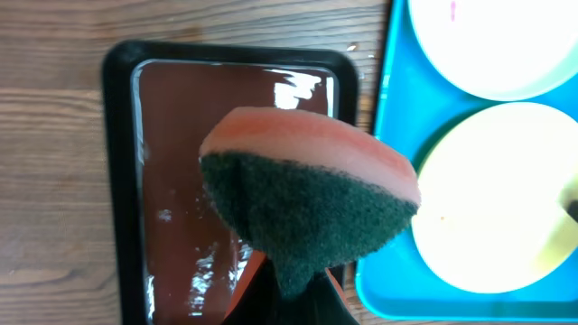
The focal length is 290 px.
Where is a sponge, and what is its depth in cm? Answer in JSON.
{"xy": [312, 186], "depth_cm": 6.1}
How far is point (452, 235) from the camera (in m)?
0.29
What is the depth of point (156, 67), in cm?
23.9
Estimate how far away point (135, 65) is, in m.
0.23
